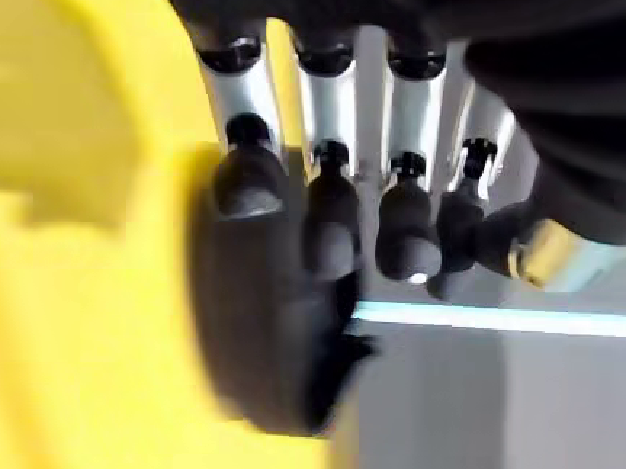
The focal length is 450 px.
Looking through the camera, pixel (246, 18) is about 79 mm away.
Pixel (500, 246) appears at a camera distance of 98 mm.
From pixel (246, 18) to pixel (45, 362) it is 108 mm.
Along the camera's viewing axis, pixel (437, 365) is 788 mm out.
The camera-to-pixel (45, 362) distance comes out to 132 mm.
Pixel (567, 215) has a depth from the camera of 77 mm.
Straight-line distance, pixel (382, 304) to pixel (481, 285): 174 mm.
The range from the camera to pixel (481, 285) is 738 mm.
